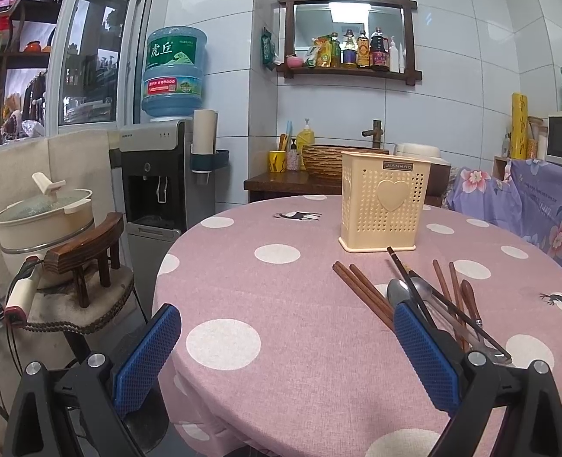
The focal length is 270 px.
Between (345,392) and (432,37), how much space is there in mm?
1627

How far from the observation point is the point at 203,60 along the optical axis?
36.68 inches

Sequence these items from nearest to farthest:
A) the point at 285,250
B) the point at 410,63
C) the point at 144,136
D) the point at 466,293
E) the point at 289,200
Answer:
the point at 466,293 → the point at 285,250 → the point at 289,200 → the point at 144,136 → the point at 410,63

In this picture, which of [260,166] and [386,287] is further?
[260,166]

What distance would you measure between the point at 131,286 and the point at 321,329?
1.601ft

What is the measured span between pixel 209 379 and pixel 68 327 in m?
0.412

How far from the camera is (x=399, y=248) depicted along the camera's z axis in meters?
0.416

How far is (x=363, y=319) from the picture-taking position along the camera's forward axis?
0.255 meters

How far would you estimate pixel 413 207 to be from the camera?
39.3cm

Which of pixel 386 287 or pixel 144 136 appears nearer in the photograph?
pixel 386 287

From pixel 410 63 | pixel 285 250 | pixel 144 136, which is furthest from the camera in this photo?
pixel 410 63

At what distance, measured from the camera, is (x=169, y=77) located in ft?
2.687

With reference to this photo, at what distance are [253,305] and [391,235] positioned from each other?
25.7 cm

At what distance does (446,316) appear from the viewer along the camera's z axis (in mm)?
243

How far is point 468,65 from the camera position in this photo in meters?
0.983

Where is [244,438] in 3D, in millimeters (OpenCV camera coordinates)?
(-28, 155, 149)

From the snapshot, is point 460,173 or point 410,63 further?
point 410,63

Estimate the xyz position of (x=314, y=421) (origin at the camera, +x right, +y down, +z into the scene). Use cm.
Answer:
(2.2, 13.2, 14.6)

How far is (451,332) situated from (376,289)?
0.107 metres

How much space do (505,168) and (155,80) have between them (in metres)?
1.614

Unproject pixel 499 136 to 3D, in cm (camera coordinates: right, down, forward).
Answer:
(124.2, -52.6, 105.6)

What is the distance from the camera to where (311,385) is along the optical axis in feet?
0.583

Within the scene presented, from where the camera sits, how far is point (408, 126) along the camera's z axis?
3.988ft
